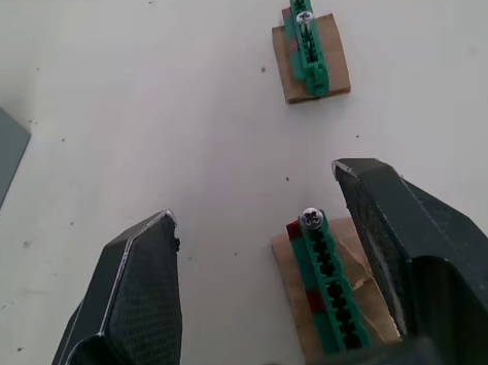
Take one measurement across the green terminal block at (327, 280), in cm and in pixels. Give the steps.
True size ~ 1.1 cm
Endpoints: (305, 288), (344, 275)
Size in pixels = sqrt((344 - 305)**2 + (288 - 275)**2) = 41 px
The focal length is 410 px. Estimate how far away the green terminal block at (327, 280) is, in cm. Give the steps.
Depth = focal length * true size / size in pixels = 410 * 1.1 / 41 = 11.0 cm
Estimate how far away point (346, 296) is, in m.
0.103
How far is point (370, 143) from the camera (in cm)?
13.7
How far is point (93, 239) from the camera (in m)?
0.139
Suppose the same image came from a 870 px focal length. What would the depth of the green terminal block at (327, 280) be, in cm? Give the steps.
Depth = focal length * true size / size in pixels = 870 * 1.1 / 41 = 23.3 cm
